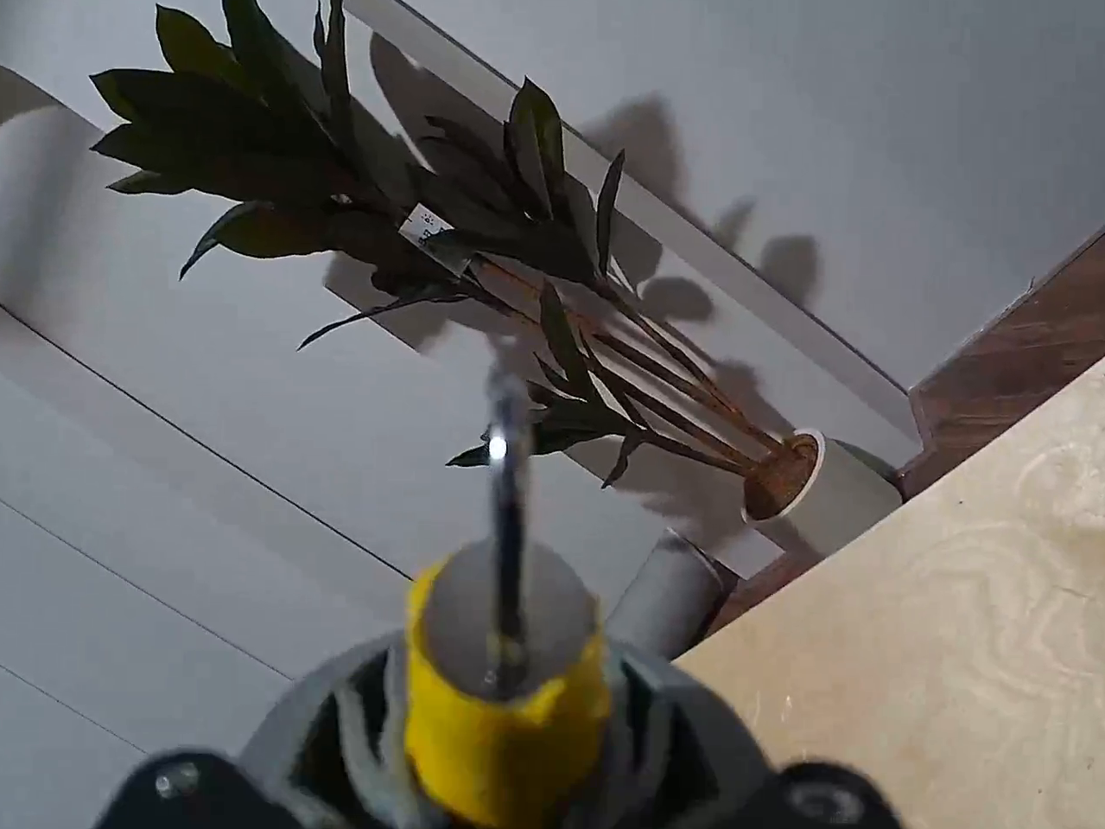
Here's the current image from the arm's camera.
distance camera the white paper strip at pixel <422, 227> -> 138.0 cm
